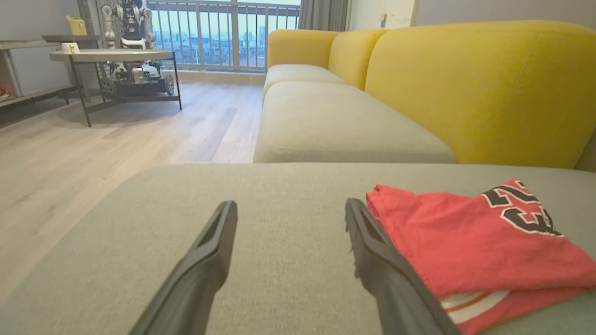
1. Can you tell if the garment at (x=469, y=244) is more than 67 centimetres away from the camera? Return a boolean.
false
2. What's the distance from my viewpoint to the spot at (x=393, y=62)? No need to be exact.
135 centimetres
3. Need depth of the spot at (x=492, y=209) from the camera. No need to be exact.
32 centimetres
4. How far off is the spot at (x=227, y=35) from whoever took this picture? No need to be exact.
365 centimetres
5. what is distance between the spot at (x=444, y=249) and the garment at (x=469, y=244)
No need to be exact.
3 centimetres
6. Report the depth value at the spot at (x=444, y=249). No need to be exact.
27 centimetres
